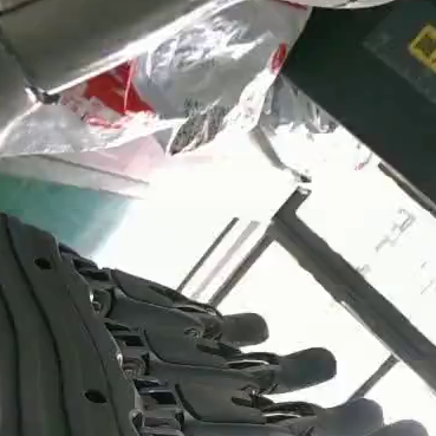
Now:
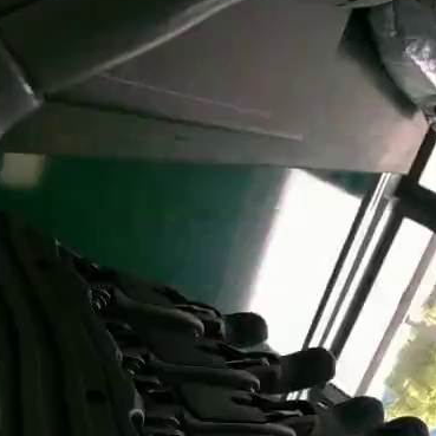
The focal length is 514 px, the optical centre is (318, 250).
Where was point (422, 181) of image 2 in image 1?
[299, 212]
